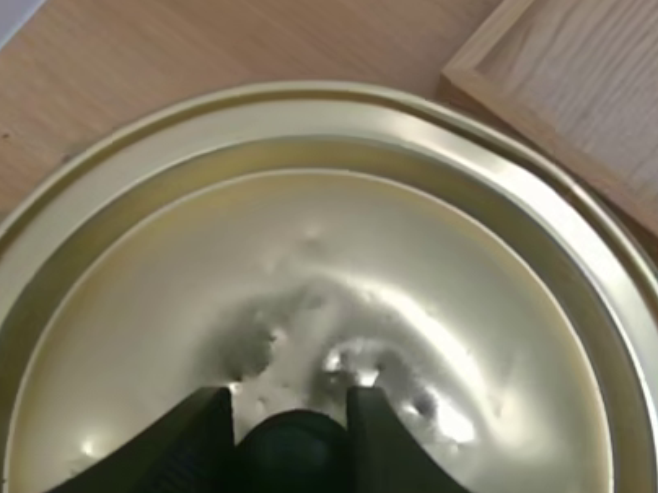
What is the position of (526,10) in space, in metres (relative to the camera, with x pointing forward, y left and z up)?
(0.228, -0.072, 0.086)

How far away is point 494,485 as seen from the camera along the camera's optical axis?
14.0 centimetres

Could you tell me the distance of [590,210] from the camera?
143mm

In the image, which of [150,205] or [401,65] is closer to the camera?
[150,205]

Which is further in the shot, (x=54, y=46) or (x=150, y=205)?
(x=54, y=46)

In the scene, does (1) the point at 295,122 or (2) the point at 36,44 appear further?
(2) the point at 36,44

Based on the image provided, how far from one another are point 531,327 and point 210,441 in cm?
7.7

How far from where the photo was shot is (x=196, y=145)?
14.6 cm

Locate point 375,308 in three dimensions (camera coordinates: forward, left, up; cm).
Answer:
(14.6, -1.1, -1.4)

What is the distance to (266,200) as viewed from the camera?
0.150 m

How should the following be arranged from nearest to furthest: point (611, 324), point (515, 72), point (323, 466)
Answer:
point (323, 466) < point (611, 324) < point (515, 72)

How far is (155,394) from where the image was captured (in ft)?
0.481

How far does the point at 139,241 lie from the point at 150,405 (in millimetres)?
38

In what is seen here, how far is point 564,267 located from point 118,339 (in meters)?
0.104

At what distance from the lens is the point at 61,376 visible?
14.8 centimetres

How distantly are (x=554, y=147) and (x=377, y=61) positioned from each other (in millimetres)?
75

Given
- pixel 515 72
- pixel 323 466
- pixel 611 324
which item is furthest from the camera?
pixel 515 72

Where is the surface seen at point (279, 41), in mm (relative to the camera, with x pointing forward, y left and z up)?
(245, 19, 79)

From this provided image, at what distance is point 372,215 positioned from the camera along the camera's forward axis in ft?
0.488

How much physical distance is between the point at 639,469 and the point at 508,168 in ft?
0.243

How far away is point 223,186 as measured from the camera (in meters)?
0.151

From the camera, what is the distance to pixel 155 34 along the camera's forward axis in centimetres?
25.1

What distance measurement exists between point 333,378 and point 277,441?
0.030 meters
